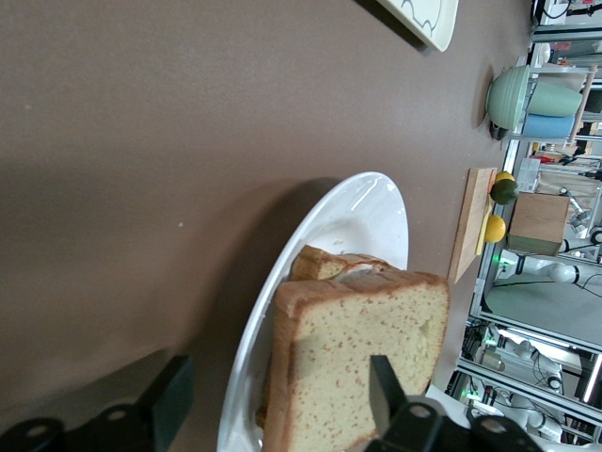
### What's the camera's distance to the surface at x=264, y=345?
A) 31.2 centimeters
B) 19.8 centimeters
B) 19.8 centimeters

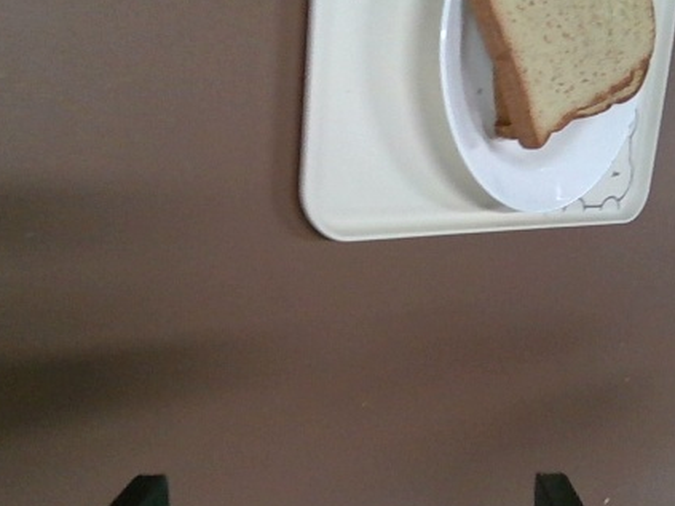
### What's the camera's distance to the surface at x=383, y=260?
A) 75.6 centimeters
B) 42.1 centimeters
B) 42.1 centimeters

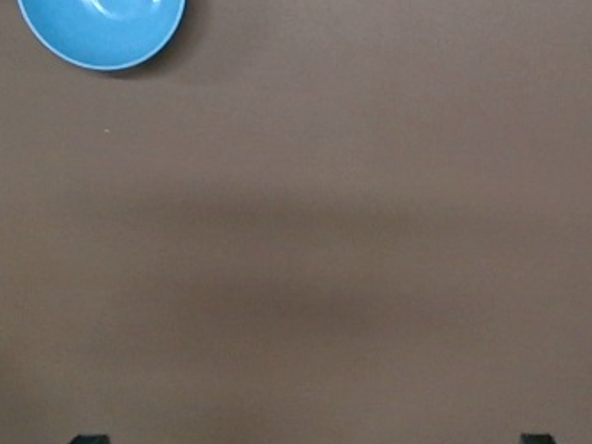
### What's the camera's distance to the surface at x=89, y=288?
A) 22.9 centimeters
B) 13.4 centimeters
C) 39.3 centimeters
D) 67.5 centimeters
D) 67.5 centimeters

